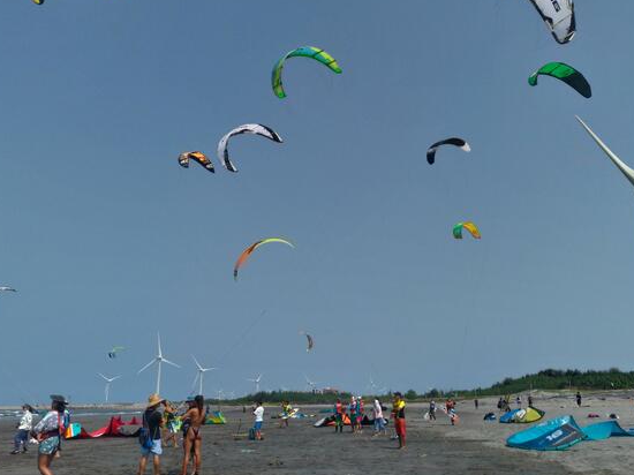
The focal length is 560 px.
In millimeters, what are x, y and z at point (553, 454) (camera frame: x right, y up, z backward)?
(6022, -5518, -14237)

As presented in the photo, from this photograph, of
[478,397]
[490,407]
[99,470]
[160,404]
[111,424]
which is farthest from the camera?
[478,397]

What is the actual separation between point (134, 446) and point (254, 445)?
460 centimetres

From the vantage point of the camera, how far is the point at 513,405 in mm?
50857

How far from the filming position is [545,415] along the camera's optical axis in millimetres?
33340

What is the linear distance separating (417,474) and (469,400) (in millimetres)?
57855

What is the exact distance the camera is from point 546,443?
601 inches

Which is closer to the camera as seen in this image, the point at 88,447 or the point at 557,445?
the point at 557,445

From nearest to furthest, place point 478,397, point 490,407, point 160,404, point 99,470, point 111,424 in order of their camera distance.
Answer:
1. point 160,404
2. point 99,470
3. point 111,424
4. point 490,407
5. point 478,397

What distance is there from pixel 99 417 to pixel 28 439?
153 ft

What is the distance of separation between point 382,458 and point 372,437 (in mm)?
7517

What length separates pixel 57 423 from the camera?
10.8 metres

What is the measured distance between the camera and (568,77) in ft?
69.8

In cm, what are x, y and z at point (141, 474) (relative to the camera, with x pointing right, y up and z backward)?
(-366, -494, -1198)

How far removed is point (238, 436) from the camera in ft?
82.8

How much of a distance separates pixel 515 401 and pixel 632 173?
23.6 meters

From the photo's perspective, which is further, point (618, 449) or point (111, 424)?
point (111, 424)

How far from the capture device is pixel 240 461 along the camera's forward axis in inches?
605

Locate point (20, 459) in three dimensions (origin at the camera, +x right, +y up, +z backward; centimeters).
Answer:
(-906, -678, -1765)

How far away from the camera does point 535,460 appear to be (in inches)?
525

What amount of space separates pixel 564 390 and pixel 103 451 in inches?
2193

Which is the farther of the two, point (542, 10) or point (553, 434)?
point (542, 10)

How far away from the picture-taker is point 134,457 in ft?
57.2
